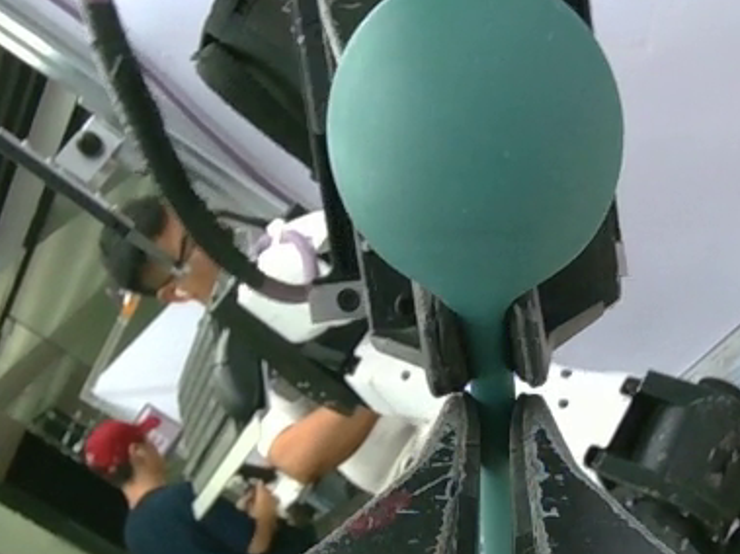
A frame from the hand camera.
Question: How much extra depth does point (x=639, y=295) have over point (x=407, y=350) in centimetres? Answer in a sentence.
Answer: Along the viewing axis, point (x=639, y=295) lies beyond point (x=407, y=350) by 58.7 cm.

Question: Tell me which of point (x=631, y=404) and point (x=508, y=293) is more distant from the lens. Answer in a sentence.
Answer: In terms of distance to the camera, between point (x=631, y=404) and point (x=508, y=293) the larger belongs to point (x=631, y=404).

Question: Length of the straight line joining point (x=500, y=248) and point (x=407, y=350) in centimetres? Answer in a sentence.
Answer: The Euclidean distance from point (x=500, y=248) to point (x=407, y=350) measures 6.0 cm.

Question: Tell me: point (x=422, y=217) or point (x=643, y=108), which is nearer the camera? Answer in a sentence.
Answer: Comparing point (x=422, y=217) with point (x=643, y=108), the nearer to the camera is point (x=422, y=217).

Question: Could you estimate how far point (x=500, y=248) is from the camera in centimetres? Answer in a sentence.
Answer: From where the picture was taken, point (x=500, y=248) is about 11.9 cm away.

